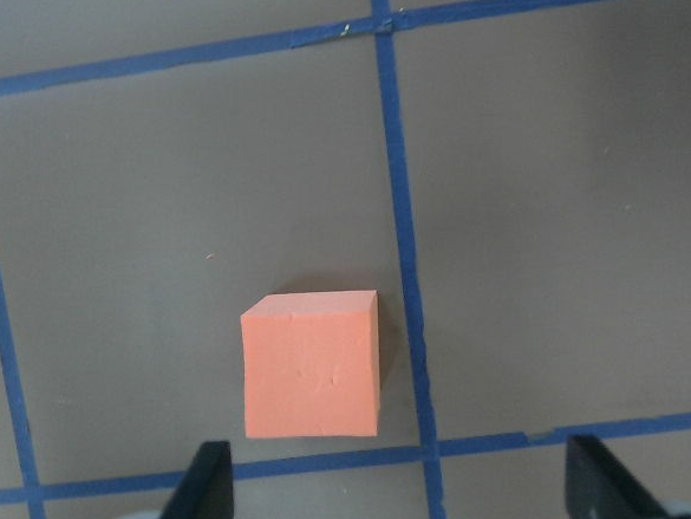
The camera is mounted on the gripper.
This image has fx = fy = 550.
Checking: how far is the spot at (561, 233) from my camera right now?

Estimated at 296 mm.

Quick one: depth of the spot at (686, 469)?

Looks like 305 mm.

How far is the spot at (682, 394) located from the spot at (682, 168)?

About 124 mm, straight-line.

